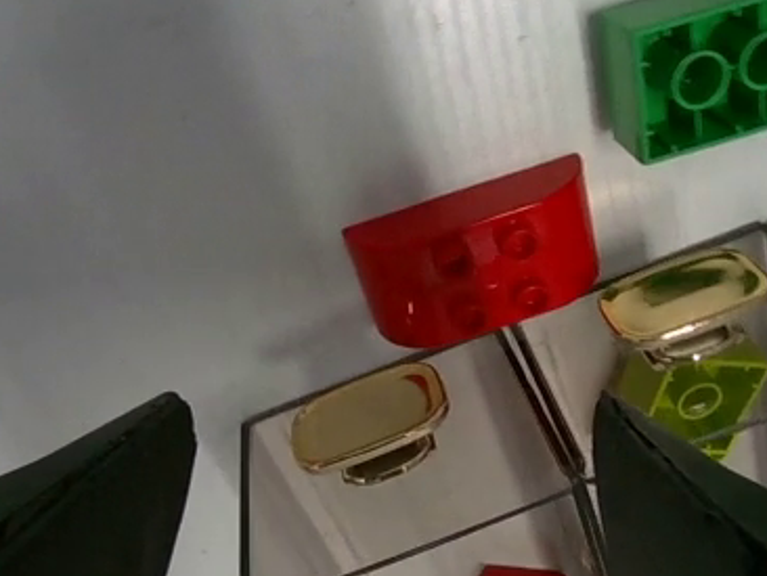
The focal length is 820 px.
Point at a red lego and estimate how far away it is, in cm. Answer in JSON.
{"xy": [470, 262], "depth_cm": 19.8}
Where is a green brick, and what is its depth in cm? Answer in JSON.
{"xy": [721, 59], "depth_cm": 17.9}
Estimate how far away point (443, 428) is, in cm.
20.2
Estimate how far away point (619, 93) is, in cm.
19.0
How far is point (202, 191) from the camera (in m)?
0.20
